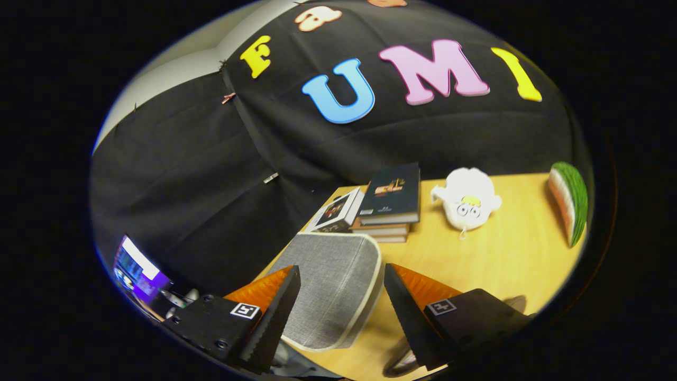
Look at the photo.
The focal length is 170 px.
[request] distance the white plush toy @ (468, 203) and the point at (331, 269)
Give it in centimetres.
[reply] 34.9
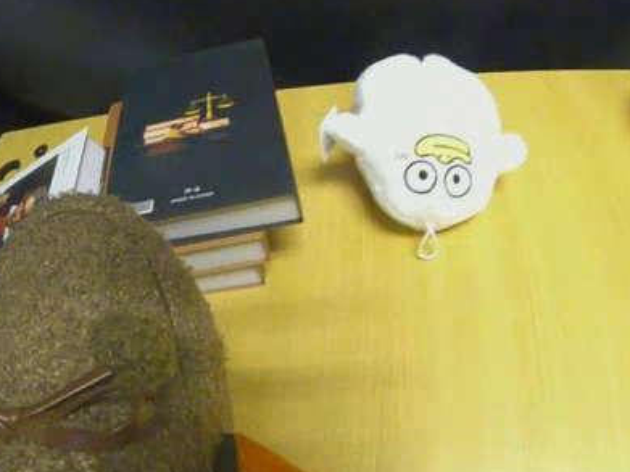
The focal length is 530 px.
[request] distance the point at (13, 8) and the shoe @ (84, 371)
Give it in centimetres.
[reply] 75.2
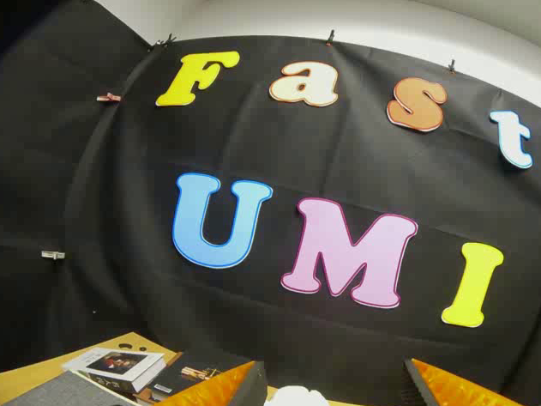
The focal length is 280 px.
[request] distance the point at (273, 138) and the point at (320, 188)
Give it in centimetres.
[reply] 24.3
